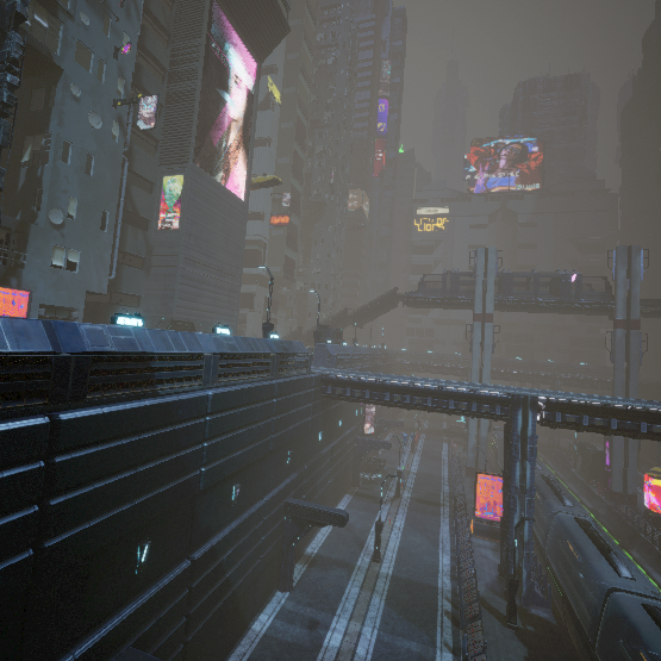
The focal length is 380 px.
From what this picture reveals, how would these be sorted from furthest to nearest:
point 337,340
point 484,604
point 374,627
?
point 337,340, point 484,604, point 374,627

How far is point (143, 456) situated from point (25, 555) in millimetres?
3427

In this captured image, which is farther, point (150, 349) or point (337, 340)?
point (337, 340)

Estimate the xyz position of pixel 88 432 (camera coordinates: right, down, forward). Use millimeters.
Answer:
(-6000, 2521, 9230)

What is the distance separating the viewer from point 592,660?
17528 mm

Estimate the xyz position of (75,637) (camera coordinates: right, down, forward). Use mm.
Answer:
(-6450, 7730, 9599)

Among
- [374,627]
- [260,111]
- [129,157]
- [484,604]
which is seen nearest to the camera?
[374,627]

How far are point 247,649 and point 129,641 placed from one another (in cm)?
868

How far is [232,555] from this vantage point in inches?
656

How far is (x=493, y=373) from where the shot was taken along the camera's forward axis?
232 ft

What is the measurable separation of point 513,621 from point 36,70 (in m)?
39.7

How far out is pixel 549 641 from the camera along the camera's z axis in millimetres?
20545

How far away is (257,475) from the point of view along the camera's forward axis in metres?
19.0

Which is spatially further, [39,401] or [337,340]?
[337,340]

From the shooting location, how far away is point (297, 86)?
200 ft

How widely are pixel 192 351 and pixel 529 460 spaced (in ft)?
67.0

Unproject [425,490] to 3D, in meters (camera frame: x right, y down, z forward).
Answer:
(9.64, 16.27, 40.37)

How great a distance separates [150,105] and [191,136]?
13.9 feet

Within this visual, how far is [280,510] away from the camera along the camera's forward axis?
70.6 feet

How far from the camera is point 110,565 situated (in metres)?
10.5

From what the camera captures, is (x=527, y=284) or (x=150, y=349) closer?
(x=150, y=349)

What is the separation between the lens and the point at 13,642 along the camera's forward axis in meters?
8.11

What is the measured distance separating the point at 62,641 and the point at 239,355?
34.4 feet
